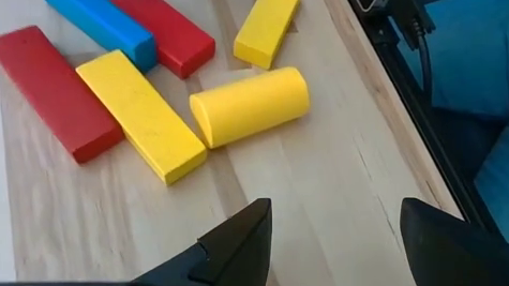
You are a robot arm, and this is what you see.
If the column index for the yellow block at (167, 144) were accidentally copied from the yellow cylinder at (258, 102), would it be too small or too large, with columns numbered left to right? too large
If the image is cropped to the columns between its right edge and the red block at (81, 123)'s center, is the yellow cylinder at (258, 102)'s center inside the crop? yes
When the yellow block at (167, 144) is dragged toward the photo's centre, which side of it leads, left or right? right
